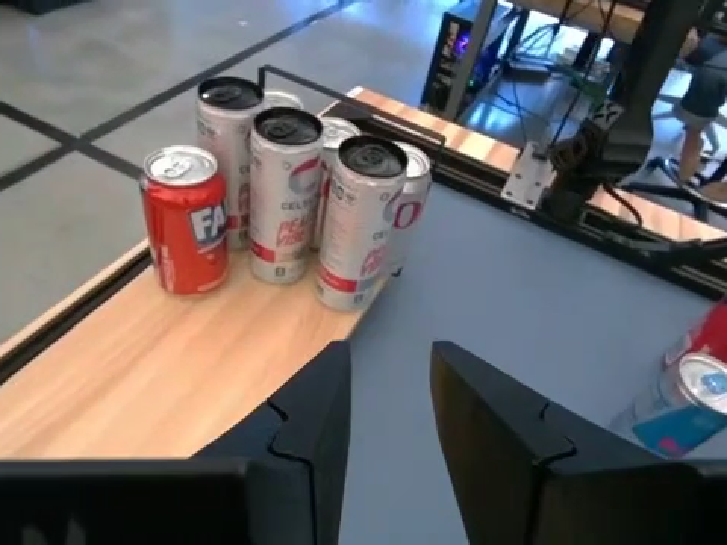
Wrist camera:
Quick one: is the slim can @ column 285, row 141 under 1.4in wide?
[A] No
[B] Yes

[A]

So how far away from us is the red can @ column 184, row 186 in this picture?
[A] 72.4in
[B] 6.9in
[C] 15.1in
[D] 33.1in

[C]

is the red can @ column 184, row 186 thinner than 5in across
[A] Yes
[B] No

[A]

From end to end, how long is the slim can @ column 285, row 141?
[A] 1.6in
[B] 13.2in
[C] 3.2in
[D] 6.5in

[D]

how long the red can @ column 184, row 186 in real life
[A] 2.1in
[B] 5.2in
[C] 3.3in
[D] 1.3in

[B]

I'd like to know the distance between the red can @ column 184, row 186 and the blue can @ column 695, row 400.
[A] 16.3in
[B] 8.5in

[A]

